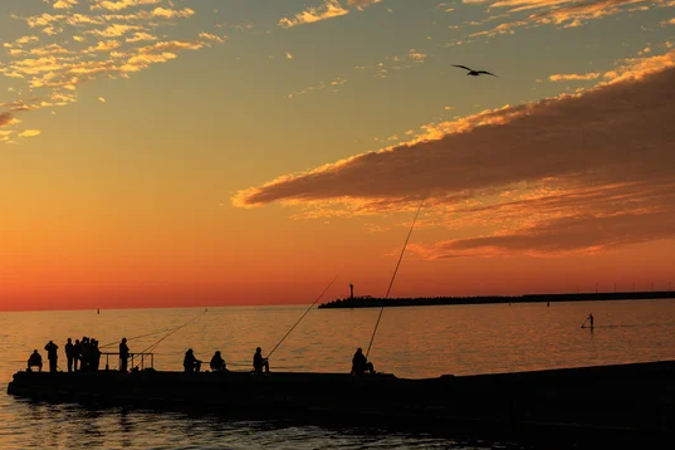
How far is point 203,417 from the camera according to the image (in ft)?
108

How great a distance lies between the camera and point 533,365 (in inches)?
2364

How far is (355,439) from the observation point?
87.1ft

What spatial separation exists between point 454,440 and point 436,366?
34.7 metres

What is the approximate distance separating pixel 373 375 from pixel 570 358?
3804 centimetres

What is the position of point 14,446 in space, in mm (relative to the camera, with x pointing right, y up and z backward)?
(-10873, -7474, -28700)

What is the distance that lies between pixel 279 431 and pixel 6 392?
78.7 feet

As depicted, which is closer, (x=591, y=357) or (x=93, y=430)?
(x=93, y=430)

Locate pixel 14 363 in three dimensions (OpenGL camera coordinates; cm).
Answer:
(-2759, -1188, -7278)

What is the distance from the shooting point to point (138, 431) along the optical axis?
30.5 metres

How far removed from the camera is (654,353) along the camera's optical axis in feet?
227

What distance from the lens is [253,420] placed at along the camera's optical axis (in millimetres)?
31637

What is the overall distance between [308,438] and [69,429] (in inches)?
406

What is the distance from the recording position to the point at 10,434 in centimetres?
3152

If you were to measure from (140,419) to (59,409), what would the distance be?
6.47 m

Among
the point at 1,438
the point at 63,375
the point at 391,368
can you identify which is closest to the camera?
the point at 1,438

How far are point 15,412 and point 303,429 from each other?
1575 cm

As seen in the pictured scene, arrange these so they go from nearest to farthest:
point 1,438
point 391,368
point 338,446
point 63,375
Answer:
point 338,446, point 1,438, point 63,375, point 391,368

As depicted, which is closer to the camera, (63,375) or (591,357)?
(63,375)

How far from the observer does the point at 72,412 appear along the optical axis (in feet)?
120

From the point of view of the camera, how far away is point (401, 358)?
68497mm

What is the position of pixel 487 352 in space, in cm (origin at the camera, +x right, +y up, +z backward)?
(1309, -1118, -7395)

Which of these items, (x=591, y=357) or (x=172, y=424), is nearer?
(x=172, y=424)
